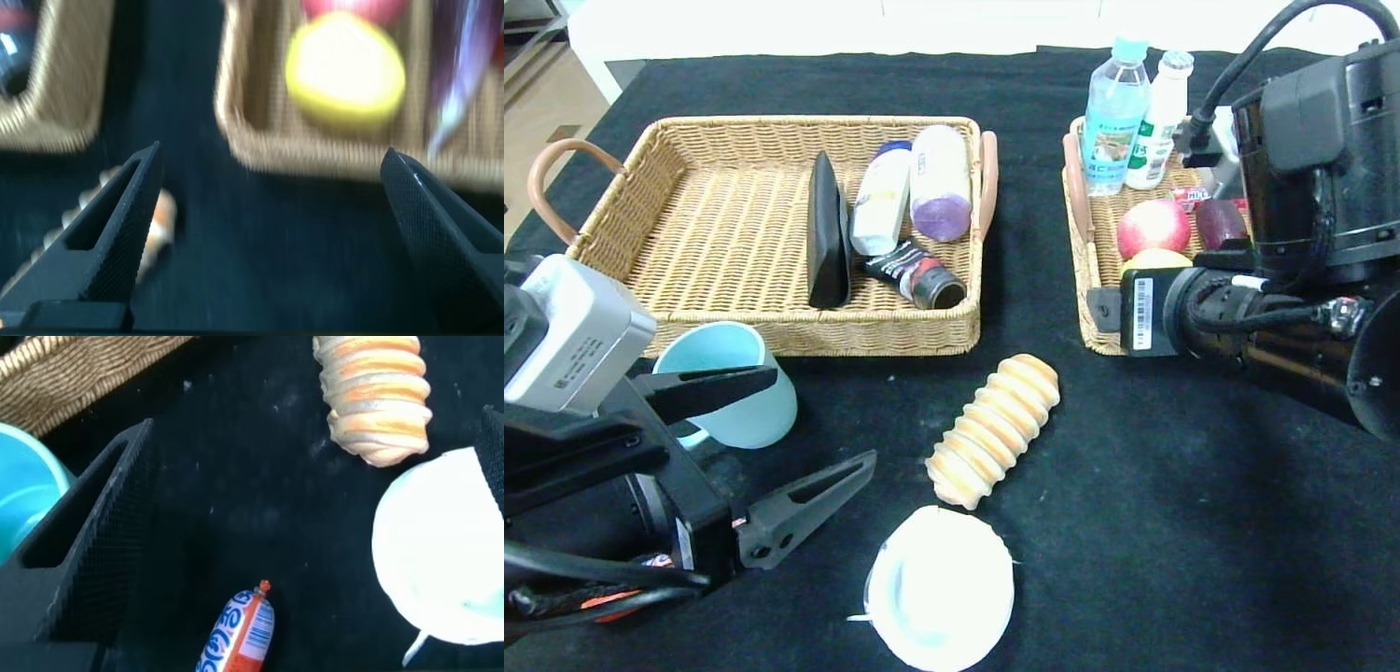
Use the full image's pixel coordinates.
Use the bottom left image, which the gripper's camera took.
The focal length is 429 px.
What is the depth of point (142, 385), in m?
0.262
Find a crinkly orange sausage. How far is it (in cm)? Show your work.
Pixel: (238, 634)
Edge pixels: (216, 623), (269, 646)
Size in the image = sqrt((269 - 216)^2 + (646 - 623)^2) = 58 px
Real size: about 2.7 cm
Distance from the camera = focal length * real size / size in the image = 429 * 2.7 / 58 = 20.0 cm
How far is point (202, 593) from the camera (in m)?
0.226
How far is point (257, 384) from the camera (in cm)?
26.9
